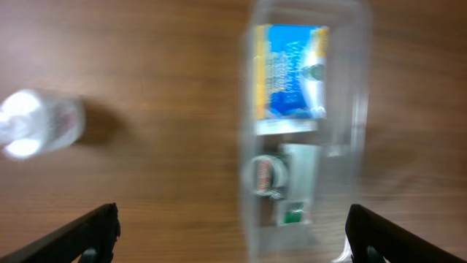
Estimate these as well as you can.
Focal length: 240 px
1. wrist view, how much up or down to line the jaws with the container at <294, 223>? Spell it out.
down twenty-one centimetres
2. What's the straight-line gap from fingertip to the white bottle at <41, 115>? Spell it out.
twenty-two centimetres
3. how far do the fingers have to go forward to get to the container at <294, 223>
Spell it out.
nineteen centimetres
